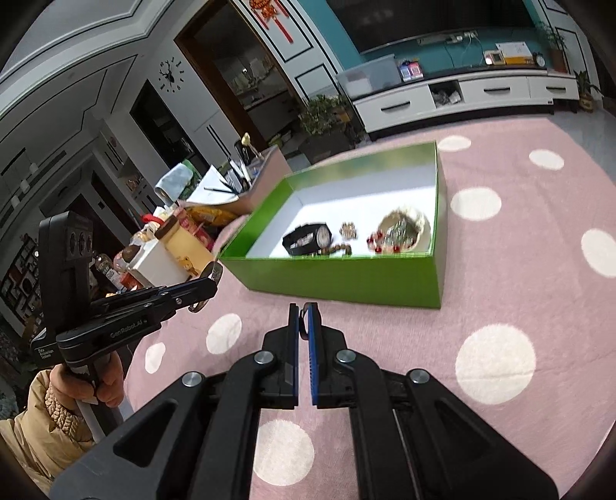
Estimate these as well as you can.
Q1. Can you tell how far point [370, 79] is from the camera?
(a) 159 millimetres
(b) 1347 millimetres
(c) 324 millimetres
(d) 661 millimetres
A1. b

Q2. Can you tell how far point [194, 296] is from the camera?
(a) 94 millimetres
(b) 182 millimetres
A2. b

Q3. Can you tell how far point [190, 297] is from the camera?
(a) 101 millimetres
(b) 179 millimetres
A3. b

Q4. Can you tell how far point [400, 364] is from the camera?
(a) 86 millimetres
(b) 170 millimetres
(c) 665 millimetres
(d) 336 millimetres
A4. b

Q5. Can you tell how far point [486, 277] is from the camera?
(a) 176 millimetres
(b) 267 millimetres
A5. a

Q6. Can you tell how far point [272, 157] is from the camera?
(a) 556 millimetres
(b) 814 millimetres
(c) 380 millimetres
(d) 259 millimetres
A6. a

